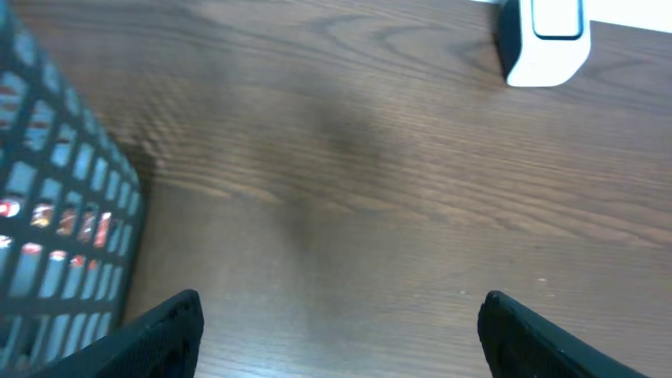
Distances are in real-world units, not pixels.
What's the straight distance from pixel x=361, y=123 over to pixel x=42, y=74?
29.8 cm
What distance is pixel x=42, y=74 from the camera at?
17.9 cm
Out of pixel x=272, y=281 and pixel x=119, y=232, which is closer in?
pixel x=119, y=232
